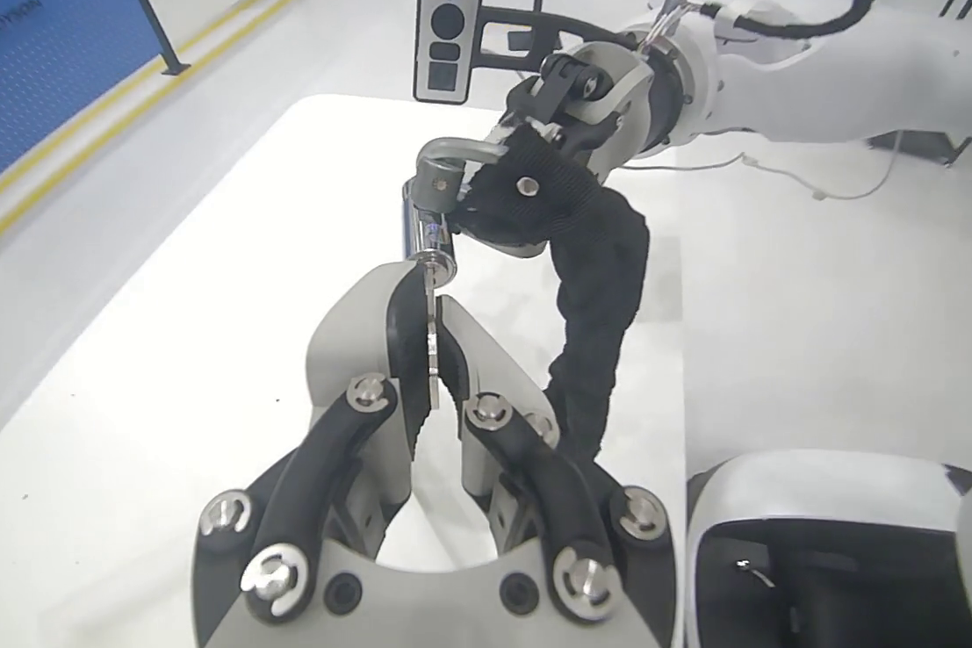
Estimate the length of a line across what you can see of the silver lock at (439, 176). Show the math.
Physical size: about 3.0 cm
Edge pixels: (413, 204), (473, 140)
Size in the image = sqrt((473 - 413)^2 + (204 - 140)^2) = 88 px
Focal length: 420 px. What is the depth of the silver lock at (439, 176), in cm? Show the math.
Depth = focal length * physical size / size in the image = 420 * 3.0 / 88 = 14.3 cm
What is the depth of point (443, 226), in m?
0.15
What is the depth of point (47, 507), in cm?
32.9
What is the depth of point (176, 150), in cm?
213.9
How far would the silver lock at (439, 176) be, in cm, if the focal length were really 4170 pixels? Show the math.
Depth = focal length * physical size / size in the image = 4170 * 3.0 / 88 = 142.2 cm
